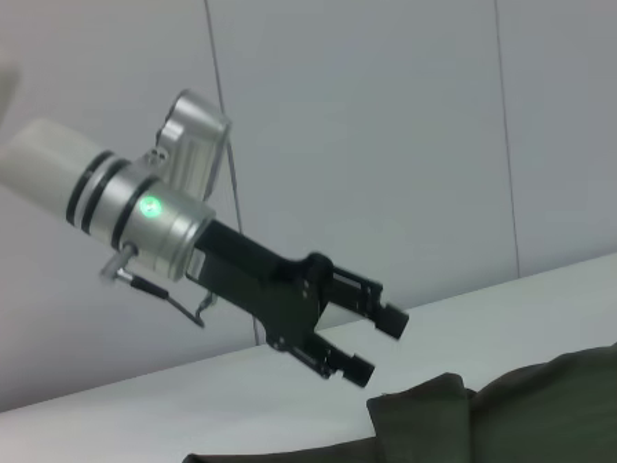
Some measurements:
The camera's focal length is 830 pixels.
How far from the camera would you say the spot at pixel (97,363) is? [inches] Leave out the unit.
34.8

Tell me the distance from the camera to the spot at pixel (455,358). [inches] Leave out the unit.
30.6

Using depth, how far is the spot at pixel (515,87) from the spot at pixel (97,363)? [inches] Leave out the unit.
24.8

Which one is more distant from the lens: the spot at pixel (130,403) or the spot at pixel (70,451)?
spot at pixel (130,403)

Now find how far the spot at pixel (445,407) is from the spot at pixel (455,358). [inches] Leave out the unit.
6.9

